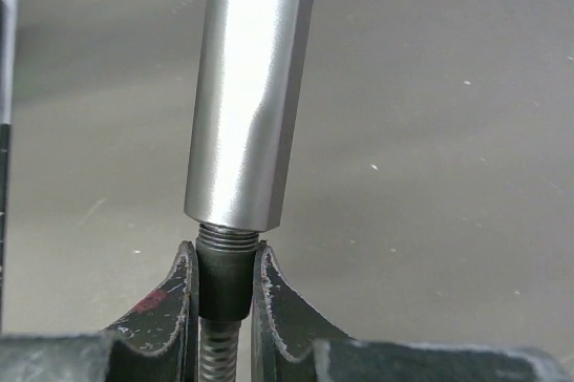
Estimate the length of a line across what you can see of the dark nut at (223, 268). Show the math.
Actual span ≈ 2.9 cm
Opposite edges: (218, 320), (228, 229)
Apparent span = √((228 − 218)² + (320 − 229)²) = 92 px
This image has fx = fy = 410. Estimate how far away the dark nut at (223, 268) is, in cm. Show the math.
Depth = focal length × actual span ÷ apparent span = 410 × 2.9 ÷ 92 = 12.9 cm
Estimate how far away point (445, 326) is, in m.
0.26
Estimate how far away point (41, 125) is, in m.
0.35
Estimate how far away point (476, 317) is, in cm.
26.1
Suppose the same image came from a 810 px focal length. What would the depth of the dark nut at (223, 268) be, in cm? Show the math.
Depth = focal length × actual span ÷ apparent span = 810 × 2.9 ÷ 92 = 25.5 cm
